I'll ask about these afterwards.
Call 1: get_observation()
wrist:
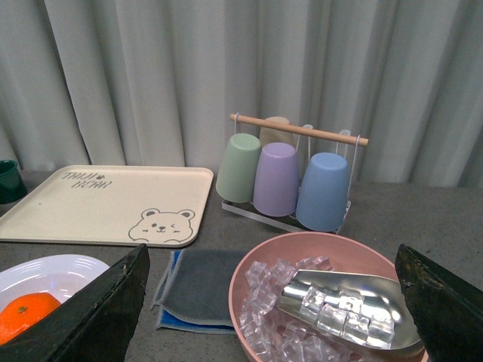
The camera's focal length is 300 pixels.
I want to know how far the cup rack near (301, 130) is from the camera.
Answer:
The depth is 51.1 centimeters.
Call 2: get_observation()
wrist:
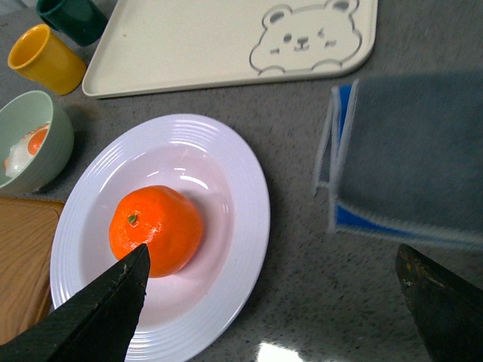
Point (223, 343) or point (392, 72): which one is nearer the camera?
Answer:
The closer one is point (223, 343).
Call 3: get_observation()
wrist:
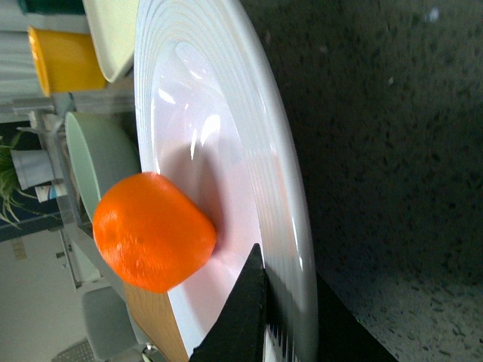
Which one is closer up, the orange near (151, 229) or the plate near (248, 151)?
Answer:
The plate is closest.
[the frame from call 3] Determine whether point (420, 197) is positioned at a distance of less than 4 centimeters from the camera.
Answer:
No
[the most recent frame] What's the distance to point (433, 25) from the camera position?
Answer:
About 8.7 centimeters.
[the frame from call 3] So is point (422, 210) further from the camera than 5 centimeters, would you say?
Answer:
Yes
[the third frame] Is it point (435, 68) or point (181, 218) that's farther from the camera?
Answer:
That's point (181, 218).
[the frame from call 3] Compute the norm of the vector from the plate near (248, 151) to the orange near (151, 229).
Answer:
Roughly 9.4 centimeters.
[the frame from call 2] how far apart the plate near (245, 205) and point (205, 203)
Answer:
Straight line: 6.0 centimeters.
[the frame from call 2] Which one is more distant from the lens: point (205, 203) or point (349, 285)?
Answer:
I think point (205, 203).
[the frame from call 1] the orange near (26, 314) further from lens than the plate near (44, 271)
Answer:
No
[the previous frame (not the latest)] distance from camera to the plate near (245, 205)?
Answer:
Maybe 23.2 centimeters.
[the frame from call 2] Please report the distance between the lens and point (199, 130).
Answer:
The depth is 28.0 centimeters.
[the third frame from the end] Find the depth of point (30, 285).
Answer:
Looks like 41.7 centimeters.
